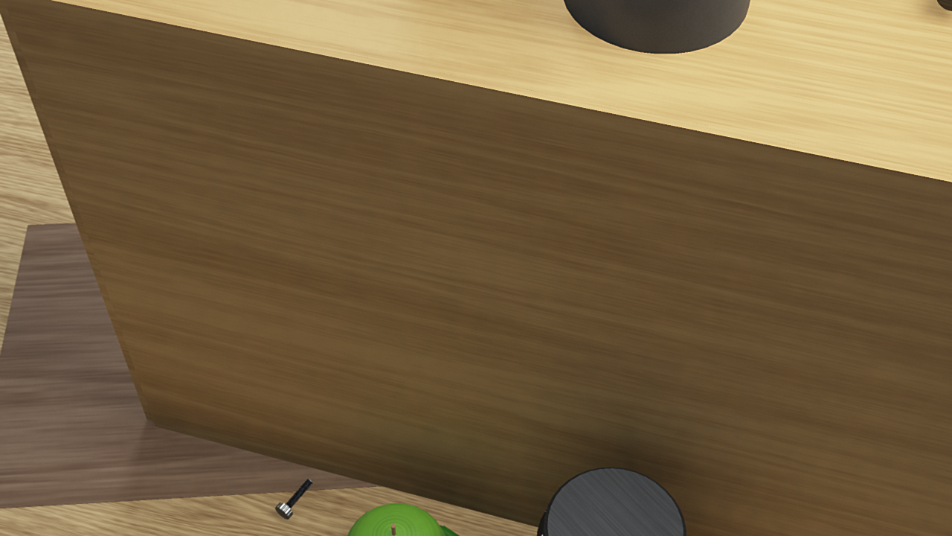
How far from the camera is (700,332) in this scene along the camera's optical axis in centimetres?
63.1

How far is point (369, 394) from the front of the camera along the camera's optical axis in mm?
767

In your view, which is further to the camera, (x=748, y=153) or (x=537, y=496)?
(x=537, y=496)

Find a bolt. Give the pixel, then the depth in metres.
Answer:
(287,508), 0.828 metres

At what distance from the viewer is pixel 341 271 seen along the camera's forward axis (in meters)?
0.68

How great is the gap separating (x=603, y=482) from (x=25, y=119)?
2.124 feet

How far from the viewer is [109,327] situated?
936 millimetres

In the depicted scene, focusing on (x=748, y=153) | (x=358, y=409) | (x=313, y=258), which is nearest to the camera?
(x=748, y=153)

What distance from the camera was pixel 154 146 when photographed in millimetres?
645

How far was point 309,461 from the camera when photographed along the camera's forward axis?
85.5cm

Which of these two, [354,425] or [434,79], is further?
[354,425]

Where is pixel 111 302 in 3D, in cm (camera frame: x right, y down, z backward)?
(-22.4, 2.1, -77.2)

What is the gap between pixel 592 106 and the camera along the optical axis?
1.773 ft

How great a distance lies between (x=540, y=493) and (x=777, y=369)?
21.7 centimetres

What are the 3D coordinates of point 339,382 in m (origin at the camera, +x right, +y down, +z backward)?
(-0.083, 0.070, -0.766)

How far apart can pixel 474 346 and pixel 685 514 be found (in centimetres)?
18.1

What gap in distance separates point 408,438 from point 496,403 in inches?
3.34

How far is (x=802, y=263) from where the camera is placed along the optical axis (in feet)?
1.88
